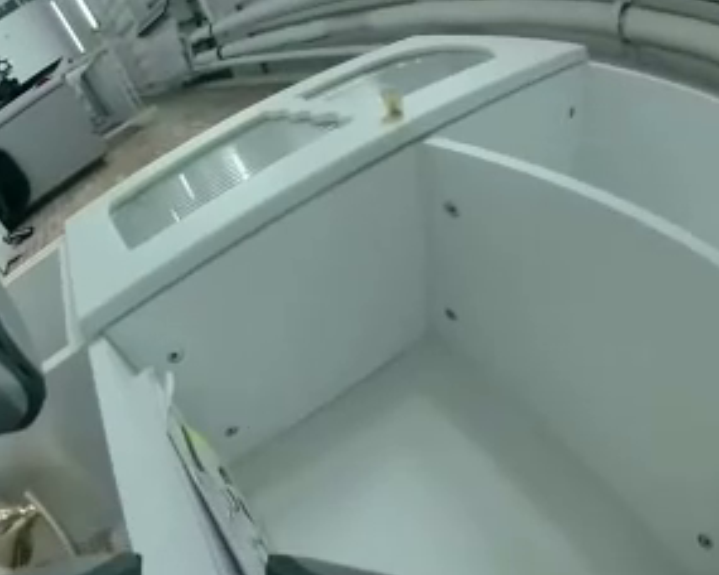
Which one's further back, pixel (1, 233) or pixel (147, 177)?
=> pixel (1, 233)
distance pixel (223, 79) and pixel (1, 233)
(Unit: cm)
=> roughly 223.9 cm
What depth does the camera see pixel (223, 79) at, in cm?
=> roughly 299.0 cm
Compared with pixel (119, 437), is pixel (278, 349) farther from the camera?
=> yes
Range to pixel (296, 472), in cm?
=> roughly 37.5 cm
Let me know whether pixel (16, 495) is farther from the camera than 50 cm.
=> no
